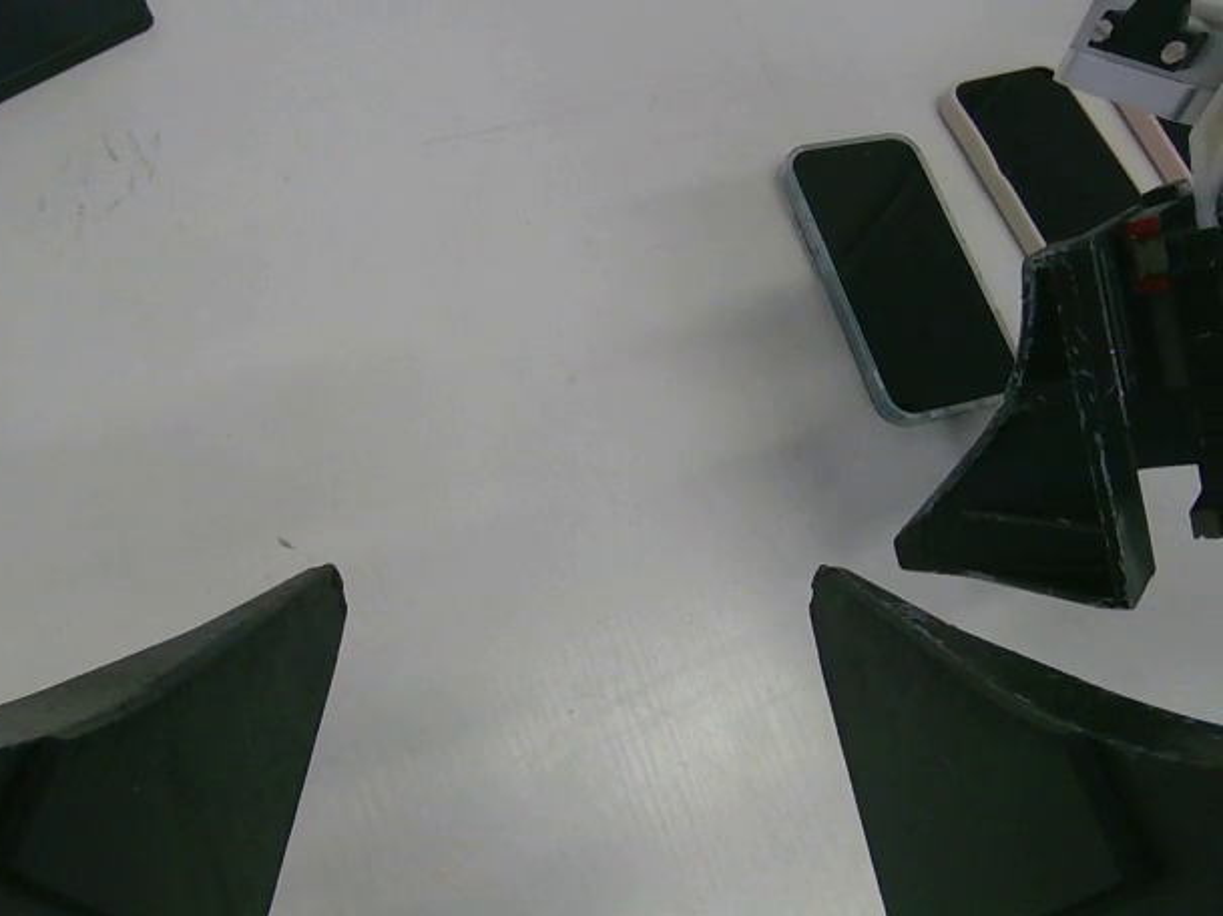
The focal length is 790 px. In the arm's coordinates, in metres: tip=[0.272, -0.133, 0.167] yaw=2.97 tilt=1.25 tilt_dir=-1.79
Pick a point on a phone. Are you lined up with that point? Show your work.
Phone: at (898, 276)
Spot straight below the gripper: (531, 688)
Offset right in the picture ~ 0.168 m
Offset up in the picture ~ 0.189 m
Picture right, in the arm's axes = (cos(yaw), sin(yaw)) = (cos(2.97), sin(2.97)) = (-0.985, 0.171)
Picture up, in the arm's axes = (-sin(yaw), cos(yaw)) = (-0.171, -0.985)
Move = offset right * picture right + offset up * picture up = 0.168 * (-0.985, 0.171) + 0.189 * (-0.171, -0.985) = (-0.198, -0.157) m
Target = tip + move = (0.272, -0.133) + (-0.198, -0.157) = (0.074, -0.290) m
Length of the move = sqrt((-0.198)**2 + (-0.157)**2) = 0.253 m
Lined up (within 0.02 m)? 0.253 >= 0.02, so no
